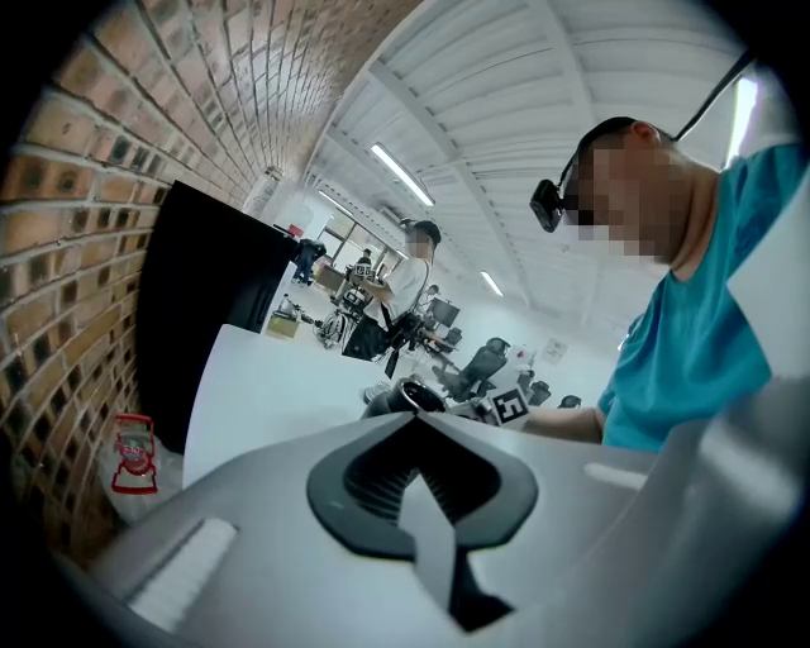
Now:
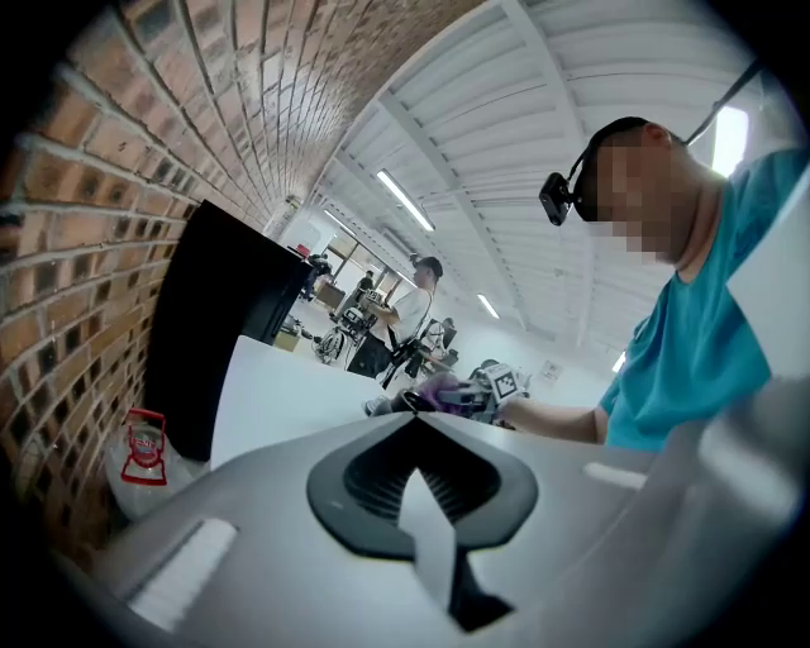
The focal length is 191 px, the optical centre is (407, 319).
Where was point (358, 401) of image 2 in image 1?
[358, 390]
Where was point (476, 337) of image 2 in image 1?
[480, 315]
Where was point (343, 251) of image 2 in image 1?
[341, 232]
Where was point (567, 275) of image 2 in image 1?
[574, 250]
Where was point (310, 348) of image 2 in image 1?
[311, 333]
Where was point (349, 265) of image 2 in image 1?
[348, 246]
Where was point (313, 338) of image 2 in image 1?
[314, 322]
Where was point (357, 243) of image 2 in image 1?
[355, 223]
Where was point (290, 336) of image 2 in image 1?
[289, 321]
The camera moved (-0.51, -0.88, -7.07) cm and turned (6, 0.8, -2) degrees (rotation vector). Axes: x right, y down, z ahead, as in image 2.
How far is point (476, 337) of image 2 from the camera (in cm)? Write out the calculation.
Match in image 1: (480, 315)
Lens distortion: small
Without the rotation = (480, 315) rotated by (-6, -0.8, 2) degrees = (477, 338)
Parallax in x = 477 - 476 = 1 px, too small to triangulate
Depth ≈ 448.5 cm
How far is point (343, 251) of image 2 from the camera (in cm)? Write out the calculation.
Match in image 1: (341, 232)
Lens distortion: small
Without the rotation = (341, 232) rotated by (-6, -0.8, 2) degrees = (343, 253)
Parallax in y = 253 - 251 = 2 px, too small to triangulate
Depth ≈ 443.2 cm
